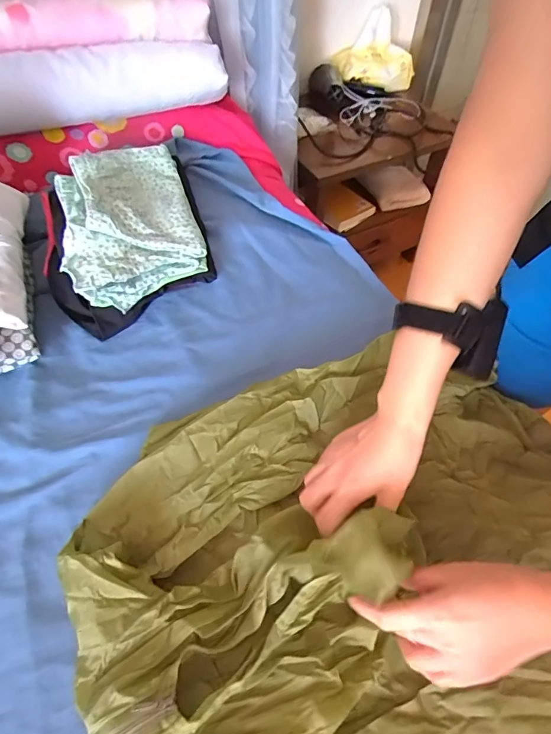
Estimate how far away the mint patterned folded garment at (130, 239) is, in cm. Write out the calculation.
Edges: (125, 148), (125, 314)
True size ≈ 24.3 cm
Size in the image = 314 − 148 = 166 px
Focal length ≈ 440 px
Depth = focal length × true size ÷ size in the image = 440 × 24.3 ÷ 166 = 64.4 cm
